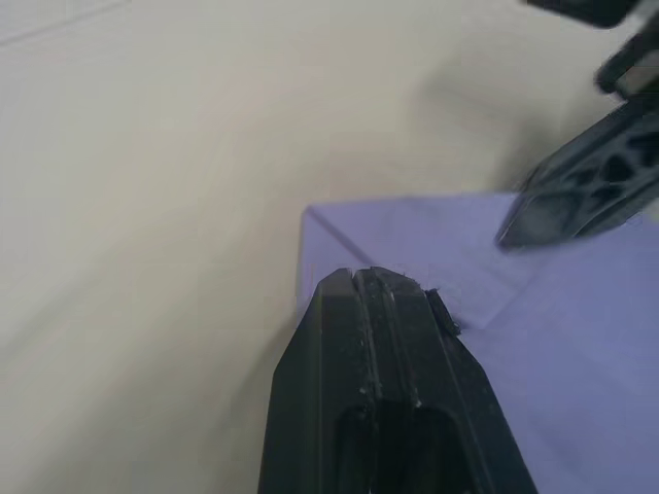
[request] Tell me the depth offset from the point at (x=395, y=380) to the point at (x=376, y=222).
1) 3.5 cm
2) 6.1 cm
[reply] 2
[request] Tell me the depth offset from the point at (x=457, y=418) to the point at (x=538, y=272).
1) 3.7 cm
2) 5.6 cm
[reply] 2
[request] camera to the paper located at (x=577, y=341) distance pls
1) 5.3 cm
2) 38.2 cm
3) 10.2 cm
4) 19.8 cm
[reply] 3
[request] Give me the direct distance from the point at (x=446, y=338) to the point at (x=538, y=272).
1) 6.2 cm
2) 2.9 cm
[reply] 1
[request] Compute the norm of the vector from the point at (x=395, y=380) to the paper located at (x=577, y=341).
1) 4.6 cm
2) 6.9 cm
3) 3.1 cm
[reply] 2
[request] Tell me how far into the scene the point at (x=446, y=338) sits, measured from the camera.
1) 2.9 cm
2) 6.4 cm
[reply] 2
